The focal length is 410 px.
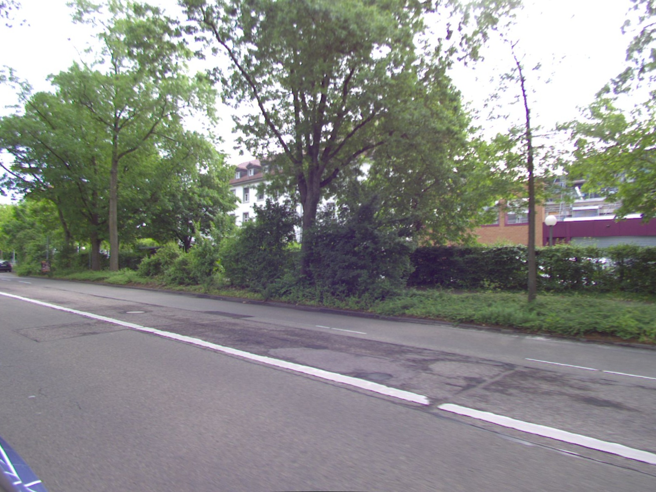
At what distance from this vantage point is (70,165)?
1045 inches

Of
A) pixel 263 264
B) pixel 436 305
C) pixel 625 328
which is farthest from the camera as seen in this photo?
pixel 263 264

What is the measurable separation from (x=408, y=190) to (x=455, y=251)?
5723 millimetres

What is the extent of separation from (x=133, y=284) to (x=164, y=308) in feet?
41.7

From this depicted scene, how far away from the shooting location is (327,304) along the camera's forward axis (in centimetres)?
1312

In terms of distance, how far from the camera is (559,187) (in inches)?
454

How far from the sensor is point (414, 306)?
11484 mm

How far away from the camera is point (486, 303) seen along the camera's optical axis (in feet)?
35.0

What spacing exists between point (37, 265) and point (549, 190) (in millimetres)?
40517

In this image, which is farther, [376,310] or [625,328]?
[376,310]

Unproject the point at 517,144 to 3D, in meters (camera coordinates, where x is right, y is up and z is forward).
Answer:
(5.38, 2.82, 11.69)

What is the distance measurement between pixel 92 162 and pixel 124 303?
24770 millimetres

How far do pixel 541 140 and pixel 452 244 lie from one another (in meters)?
11.1

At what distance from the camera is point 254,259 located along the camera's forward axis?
1645cm

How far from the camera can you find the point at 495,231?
108ft

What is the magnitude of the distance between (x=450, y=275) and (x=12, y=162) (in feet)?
111

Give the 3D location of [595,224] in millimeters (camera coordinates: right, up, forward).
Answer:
(18525, 1444, 28511)

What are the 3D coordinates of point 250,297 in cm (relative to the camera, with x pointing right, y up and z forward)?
(-295, -190, 1552)

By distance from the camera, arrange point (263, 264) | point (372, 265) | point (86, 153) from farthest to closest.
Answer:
point (86, 153) > point (263, 264) > point (372, 265)

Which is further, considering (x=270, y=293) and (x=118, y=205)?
(x=118, y=205)

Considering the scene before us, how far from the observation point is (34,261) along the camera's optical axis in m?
36.6

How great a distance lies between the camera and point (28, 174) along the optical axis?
33.2m

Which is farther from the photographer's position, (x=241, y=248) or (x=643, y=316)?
(x=241, y=248)
